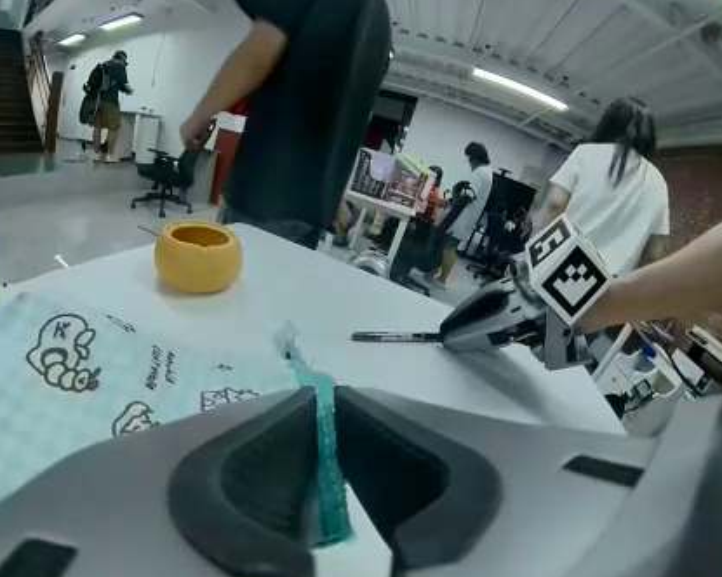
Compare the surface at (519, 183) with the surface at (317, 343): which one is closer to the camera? surface at (317, 343)
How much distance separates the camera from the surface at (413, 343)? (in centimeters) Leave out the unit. 32
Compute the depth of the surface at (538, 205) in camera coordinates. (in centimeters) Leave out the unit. 422
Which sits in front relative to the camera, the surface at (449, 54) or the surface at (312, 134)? surface at (312, 134)
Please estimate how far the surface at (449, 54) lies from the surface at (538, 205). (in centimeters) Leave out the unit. 299
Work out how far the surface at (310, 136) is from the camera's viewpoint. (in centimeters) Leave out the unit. 55
